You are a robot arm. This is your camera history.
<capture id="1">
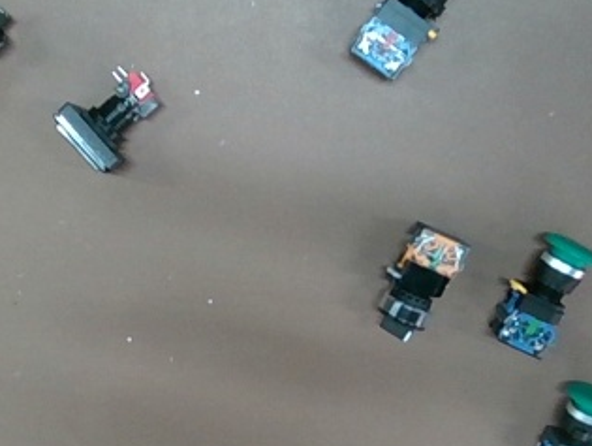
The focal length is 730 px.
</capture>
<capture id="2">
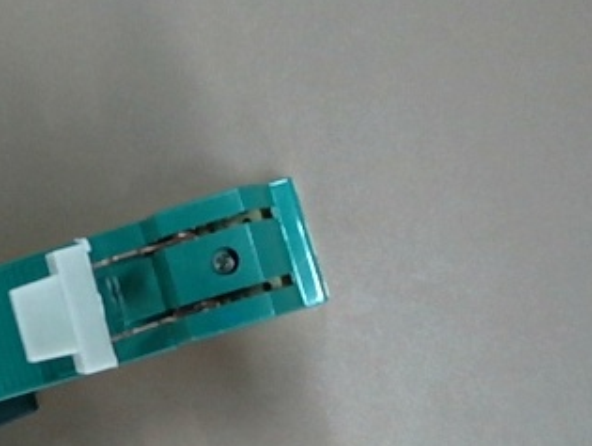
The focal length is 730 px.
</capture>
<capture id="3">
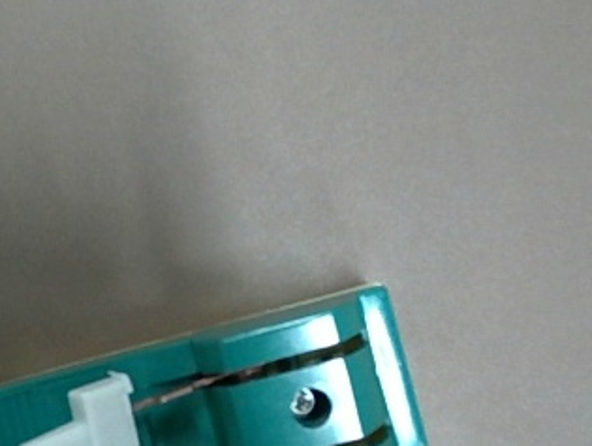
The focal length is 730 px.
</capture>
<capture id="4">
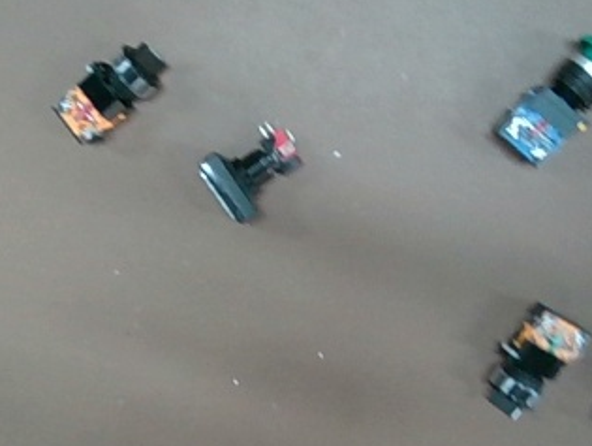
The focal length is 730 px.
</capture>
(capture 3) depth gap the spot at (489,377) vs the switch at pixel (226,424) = 5cm
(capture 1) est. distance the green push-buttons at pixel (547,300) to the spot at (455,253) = 7cm
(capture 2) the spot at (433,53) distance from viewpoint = 28cm
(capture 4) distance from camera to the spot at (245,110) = 51cm
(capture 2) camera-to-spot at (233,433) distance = 26cm
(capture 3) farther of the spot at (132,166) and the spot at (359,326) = the spot at (132,166)
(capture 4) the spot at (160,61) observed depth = 50cm
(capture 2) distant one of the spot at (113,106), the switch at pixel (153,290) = the spot at (113,106)
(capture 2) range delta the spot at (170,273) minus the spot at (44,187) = -4cm
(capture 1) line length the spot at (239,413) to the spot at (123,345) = 10cm
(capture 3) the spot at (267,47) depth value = 21cm
